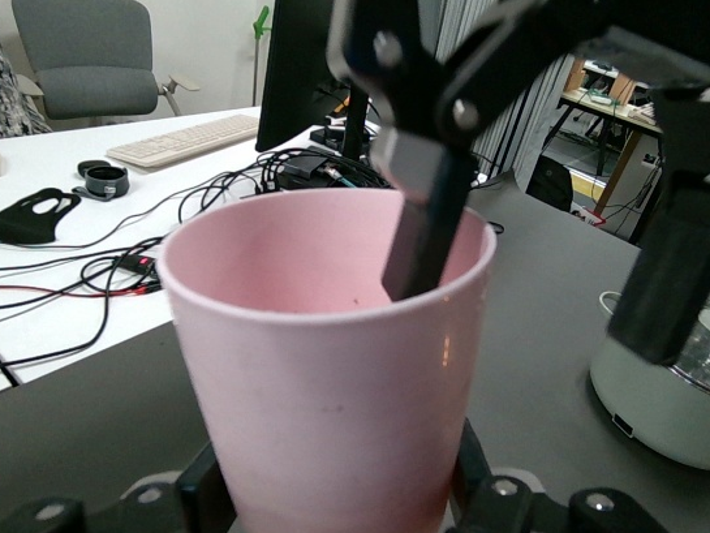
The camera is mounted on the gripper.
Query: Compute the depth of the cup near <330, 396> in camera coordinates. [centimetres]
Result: Looks like 8.6 cm.
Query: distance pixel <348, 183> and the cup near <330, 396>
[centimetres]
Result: Close to 100.1 cm.
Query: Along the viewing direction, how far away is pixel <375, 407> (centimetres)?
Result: 8.9 cm, roughly.
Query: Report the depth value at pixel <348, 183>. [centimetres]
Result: Approximately 106.7 cm.
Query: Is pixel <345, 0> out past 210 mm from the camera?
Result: No.
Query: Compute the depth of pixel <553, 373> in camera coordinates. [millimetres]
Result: About 762 mm from the camera.
